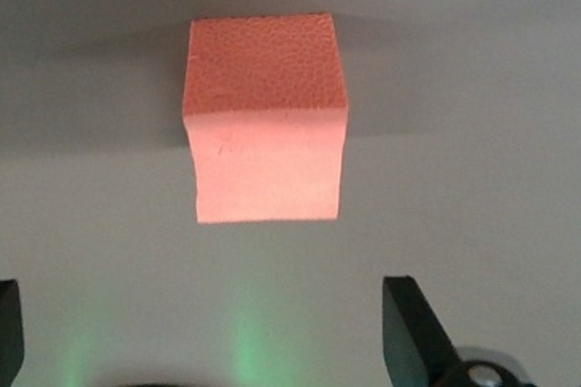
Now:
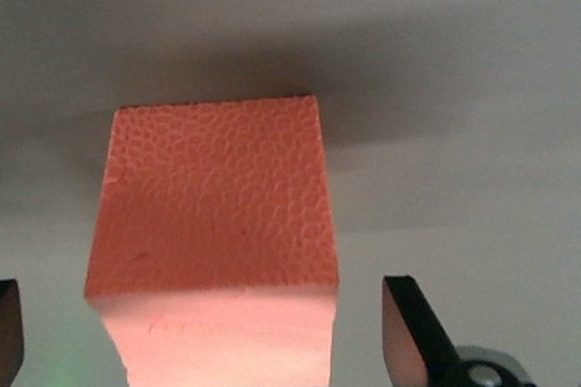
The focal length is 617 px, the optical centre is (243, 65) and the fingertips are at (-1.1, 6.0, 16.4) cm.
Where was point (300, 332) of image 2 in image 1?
[320, 158]
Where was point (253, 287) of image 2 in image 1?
[293, 111]
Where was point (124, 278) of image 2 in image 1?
[208, 106]
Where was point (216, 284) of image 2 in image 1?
[269, 109]
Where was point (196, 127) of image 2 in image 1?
[248, 30]
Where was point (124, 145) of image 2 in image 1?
[200, 39]
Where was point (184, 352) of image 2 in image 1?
[240, 178]
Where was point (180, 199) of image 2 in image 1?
[241, 67]
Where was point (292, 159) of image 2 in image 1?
[315, 47]
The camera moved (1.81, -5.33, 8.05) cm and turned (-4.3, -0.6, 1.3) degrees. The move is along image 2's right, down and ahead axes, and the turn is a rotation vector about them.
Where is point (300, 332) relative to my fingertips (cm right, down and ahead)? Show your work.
Same point in image 1: (320, 158)
Lens distortion: small
With the camera's turn undone = (320, 158) rotated by (4.3, 0.6, -1.3) degrees = (327, 109)
Disparity in y = 109 - 332 = -223 px
Pixels from centre = 109 - 65 = 44 px
Depth = (focal length · move down - pixels from centre · move ahead) / disparity = (617 · (-5.33) - 44 · 8.05) / (-223) = (-3288.61 - 354.2) / (-223) = -3642.81 / (-223) = 16.3 cm
Right of the camera = (x - centre x) · depth / focal length = (300 - 243) · 16.3 / 617 = 1.5 cm
Down from the camera = (y - centre y) · depth / focal length = (332 - 65) · 16.3 / 617 = 7.1 cm
From the fingertips = (right, down, depth) - fingertips = (1.5, 7.1, 16.3) - (-1.1, 6.0, 16.4) = (2.6, 1.1, -0.1) cm
Between the fingers? maybe
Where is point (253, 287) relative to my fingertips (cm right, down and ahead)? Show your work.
Same point in image 1: (293, 111)
Lens distortion: small
With the camera's turn undone = (293, 111) rotated by (4.3, 0.6, -1.3) degrees = (300, 63)
Disparity in y = 63 - 287 = -224 px
Pixels from centre = 63 - 65 = -2 px
Depth = (focal length · move down - pixels from centre · move ahead) / disparity = (617 · (-5.33) - (-2) · 8.05) / (-224) = (-3288.61 - (-16.1)) / (-224) = -3272.51 / (-224) = 14.6 cm
Right of the camera = (x - centre x) · depth / focal length = (253 - 243) · 14.6 / 617 = 0.2 cm
Down from the camera = (y - centre y) · depth / focal length = (287 - 65) · 14.6 / 617 = 5.3 cm
From the fingertips = (right, down, depth) - fingertips = (0.2, 5.3, 14.6) - (-1.1, 6.0, 16.4) = (1.3, -0.7, -1.8) cm
Between the fingers? yes
